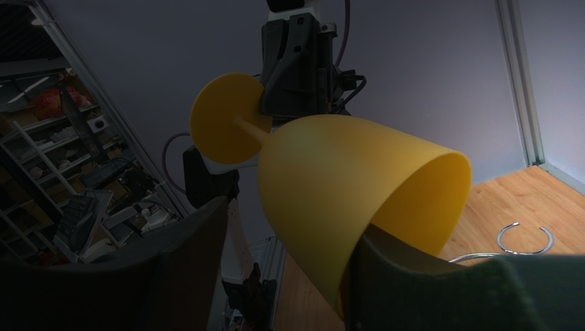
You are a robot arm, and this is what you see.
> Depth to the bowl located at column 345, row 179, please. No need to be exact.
Approx. 102 mm.
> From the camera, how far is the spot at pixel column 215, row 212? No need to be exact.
Approx. 124 mm.
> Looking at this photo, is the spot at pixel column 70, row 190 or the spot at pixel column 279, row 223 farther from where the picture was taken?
The spot at pixel column 70, row 190.
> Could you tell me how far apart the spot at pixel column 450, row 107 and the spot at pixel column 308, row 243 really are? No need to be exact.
Approx. 792 mm.
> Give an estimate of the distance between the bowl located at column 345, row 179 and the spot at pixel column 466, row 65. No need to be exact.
Approx. 782 mm.
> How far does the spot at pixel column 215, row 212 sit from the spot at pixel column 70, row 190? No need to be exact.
Approx. 4624 mm.
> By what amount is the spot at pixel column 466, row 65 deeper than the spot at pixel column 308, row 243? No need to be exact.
Approx. 611 mm.
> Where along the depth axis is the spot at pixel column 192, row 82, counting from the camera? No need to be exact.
Approx. 818 mm.
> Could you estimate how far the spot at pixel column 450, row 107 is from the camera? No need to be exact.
Approx. 763 mm.
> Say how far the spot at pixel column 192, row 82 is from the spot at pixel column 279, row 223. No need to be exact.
Approx. 784 mm.
